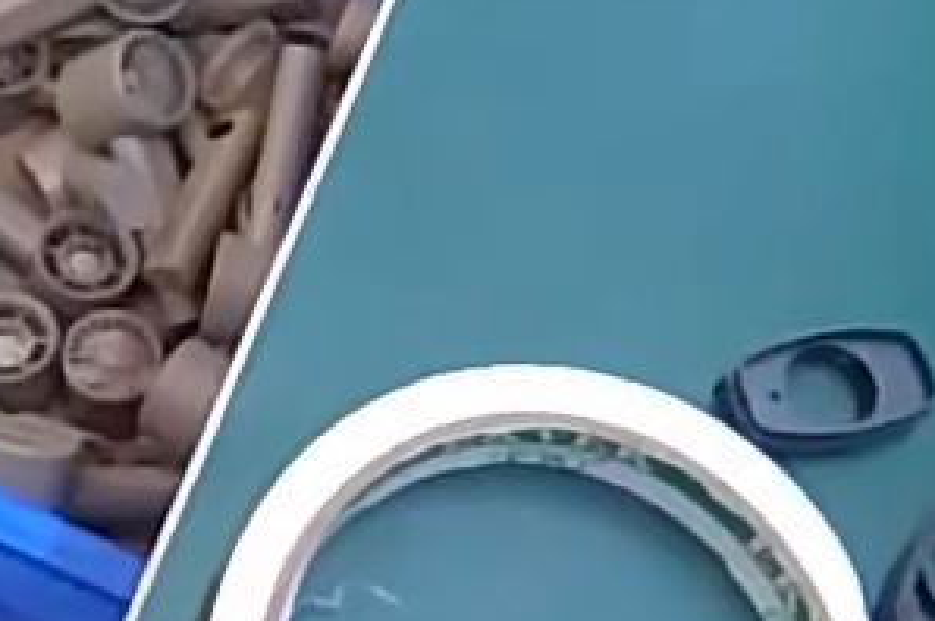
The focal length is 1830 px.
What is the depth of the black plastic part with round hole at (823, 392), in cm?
28.1
